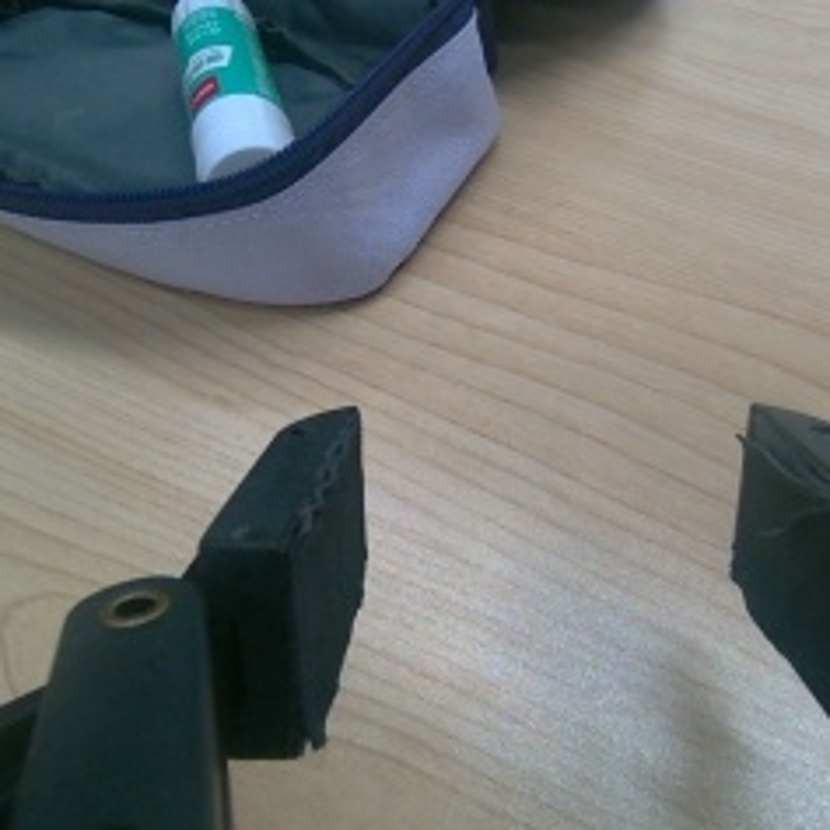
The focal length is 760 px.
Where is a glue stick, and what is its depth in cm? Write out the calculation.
Location: (239, 124)
Opposite edges: (183, 93), (272, 77)
Apparent size = sqrt((272 - 183)**2 + (93 - 77)**2) = 90 px
Real size ~ 2.3 cm
Depth = focal length * real size / apparent size = 760 * 2.3 / 90 = 19.4 cm
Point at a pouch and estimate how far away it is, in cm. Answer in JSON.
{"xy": [1, 96], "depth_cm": 23.9}
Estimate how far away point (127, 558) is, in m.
0.149
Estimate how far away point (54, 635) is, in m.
0.140
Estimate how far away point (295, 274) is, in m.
0.174
